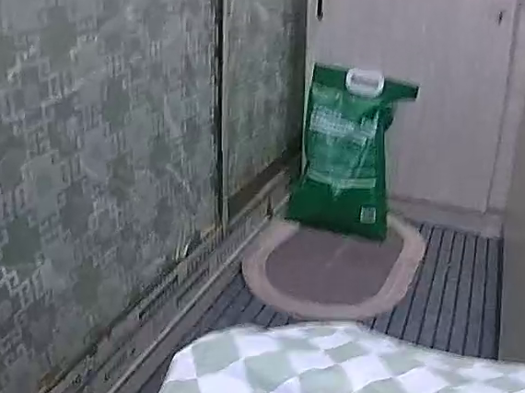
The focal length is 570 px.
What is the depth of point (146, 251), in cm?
95.3
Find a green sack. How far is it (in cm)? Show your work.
Position in the image: (339, 193)
Endpoints: (332, 230), (367, 72)
Size in the image = sqrt((367 - 332)^2 + (230 - 72)^2) = 162 px
Real size ≈ 42.3 cm
Depth = focal length * real size / size in the image = 570 * 42.3 / 162 = 148.8 cm
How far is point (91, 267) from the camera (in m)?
0.80
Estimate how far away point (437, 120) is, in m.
1.39
